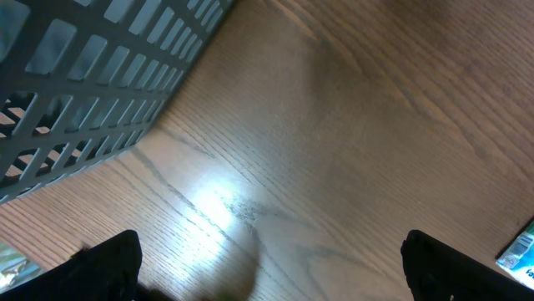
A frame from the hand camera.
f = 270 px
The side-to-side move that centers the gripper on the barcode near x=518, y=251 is 28.2 cm to the right.
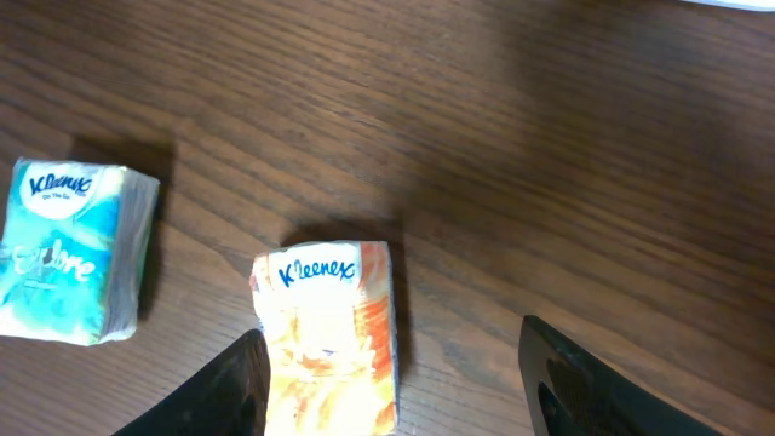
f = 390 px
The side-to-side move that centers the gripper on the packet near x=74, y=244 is 12.3 cm to the left.
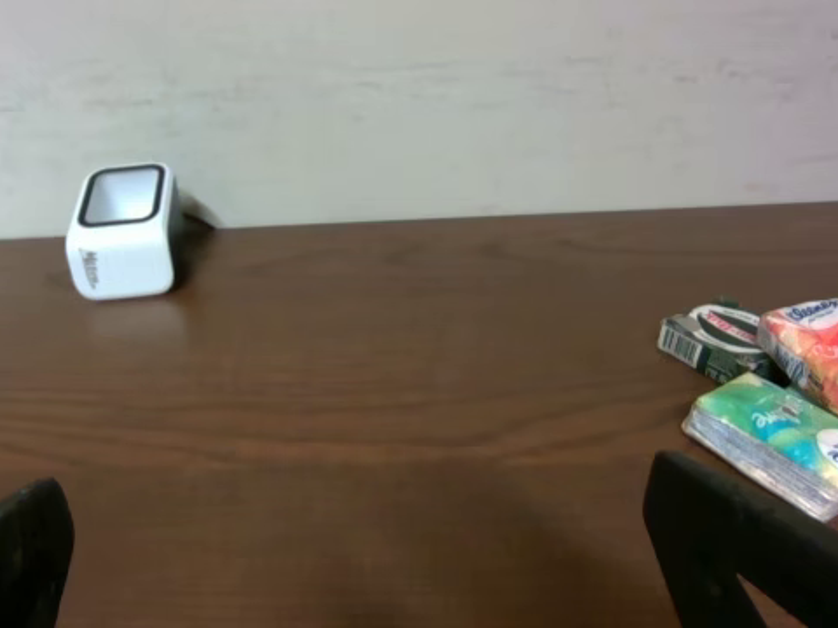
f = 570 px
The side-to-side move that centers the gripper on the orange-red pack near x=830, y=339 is 26.6 cm to the right.
